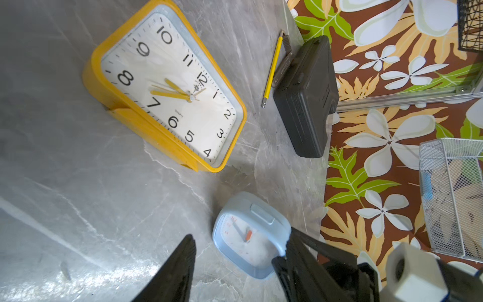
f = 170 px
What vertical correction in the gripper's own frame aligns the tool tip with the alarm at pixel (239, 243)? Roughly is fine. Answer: 5 in down
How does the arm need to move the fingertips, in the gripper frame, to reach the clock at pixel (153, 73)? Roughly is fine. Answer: 3 in left, 3 in up, 4 in forward
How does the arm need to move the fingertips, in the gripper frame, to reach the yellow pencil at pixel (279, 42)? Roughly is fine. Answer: 3 in right, 5 in up, 14 in forward
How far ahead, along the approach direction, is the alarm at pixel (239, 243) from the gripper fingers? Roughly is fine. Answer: ~3 in
